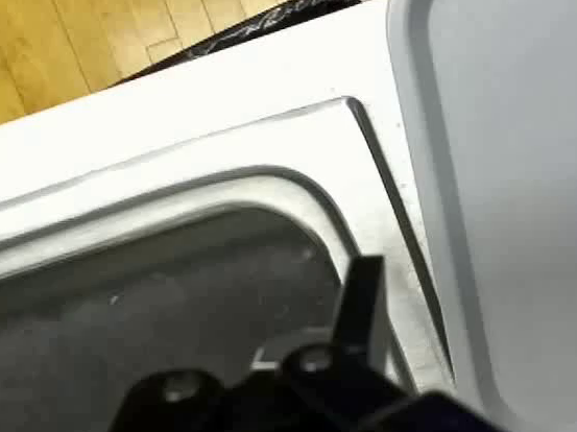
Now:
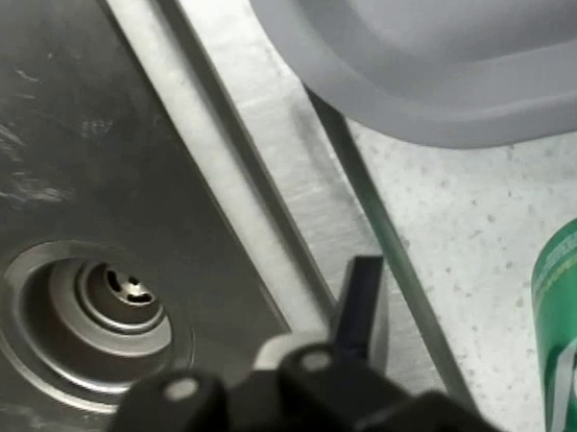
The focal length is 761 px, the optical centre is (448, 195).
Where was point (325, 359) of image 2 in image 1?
on the gripper
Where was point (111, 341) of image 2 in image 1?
out of view
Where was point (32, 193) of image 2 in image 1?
out of view
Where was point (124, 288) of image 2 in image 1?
out of view
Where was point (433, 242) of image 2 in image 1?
out of view
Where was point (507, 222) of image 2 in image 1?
out of view
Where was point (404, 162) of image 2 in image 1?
out of view
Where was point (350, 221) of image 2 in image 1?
out of view
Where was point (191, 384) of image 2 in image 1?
on the gripper
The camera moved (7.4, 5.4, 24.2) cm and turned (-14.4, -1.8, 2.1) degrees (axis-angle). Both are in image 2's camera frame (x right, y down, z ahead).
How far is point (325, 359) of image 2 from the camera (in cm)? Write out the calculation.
In image 1: it moves with the camera, so can't triangulate
Depth ~ 11.7 cm
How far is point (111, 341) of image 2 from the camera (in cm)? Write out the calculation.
In image 1: out of view, so can't triangulate
Depth ~ 47.2 cm
